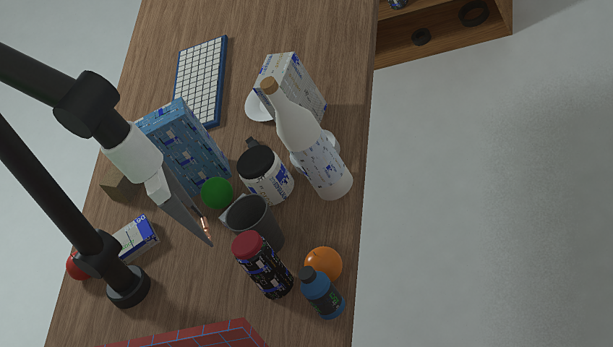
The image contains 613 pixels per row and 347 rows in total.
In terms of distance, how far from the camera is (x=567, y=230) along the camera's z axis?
10.036ft

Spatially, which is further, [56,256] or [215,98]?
[56,256]

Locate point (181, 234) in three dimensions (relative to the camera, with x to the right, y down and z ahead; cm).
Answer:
(-25.9, 12.6, 244.6)

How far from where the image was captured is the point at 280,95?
7.058 ft

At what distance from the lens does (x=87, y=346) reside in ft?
7.715

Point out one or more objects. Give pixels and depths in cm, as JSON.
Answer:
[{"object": "bottle", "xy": [321, 293], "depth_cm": 206.9}, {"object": "cup", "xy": [255, 220], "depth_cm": 230.9}]

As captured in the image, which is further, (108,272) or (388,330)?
(388,330)

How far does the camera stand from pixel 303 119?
2186mm

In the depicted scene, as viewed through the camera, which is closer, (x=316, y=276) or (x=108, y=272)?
(x=316, y=276)

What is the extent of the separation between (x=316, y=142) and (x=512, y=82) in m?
1.429

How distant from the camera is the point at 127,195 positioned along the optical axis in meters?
2.577

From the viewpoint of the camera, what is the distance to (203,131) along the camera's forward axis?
8.007ft

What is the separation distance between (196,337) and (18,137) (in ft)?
1.830

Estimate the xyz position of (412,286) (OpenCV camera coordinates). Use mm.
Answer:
(283, 303, 3164)

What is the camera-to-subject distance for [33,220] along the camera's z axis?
410.2cm

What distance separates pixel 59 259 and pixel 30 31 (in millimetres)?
1425

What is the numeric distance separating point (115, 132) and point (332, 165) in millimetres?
629

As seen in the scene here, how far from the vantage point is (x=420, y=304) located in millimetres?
3113
